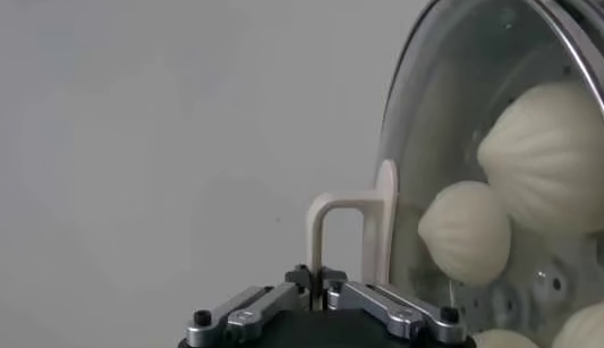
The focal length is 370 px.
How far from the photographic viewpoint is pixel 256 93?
521 millimetres

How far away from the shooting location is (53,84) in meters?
0.514

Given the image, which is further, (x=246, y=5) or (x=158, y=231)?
(x=158, y=231)

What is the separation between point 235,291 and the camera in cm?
57.3

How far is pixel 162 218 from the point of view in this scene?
21.76 inches

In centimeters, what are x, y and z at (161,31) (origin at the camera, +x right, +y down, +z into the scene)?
(-19.1, -19.3, 50.5)

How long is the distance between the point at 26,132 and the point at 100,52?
6.29 inches

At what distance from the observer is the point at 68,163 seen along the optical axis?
0.535 meters

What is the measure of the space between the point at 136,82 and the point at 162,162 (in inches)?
4.59

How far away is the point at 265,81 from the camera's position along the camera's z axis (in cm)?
51.8

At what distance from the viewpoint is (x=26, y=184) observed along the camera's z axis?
538 mm

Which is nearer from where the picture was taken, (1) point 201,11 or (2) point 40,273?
(1) point 201,11

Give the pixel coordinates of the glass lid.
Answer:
(416, 168)

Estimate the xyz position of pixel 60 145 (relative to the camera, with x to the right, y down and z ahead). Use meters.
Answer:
(-0.350, -0.041, 0.530)

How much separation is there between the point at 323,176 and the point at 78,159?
357mm

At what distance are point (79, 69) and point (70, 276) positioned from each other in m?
0.313

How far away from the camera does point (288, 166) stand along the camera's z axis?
1.771 feet
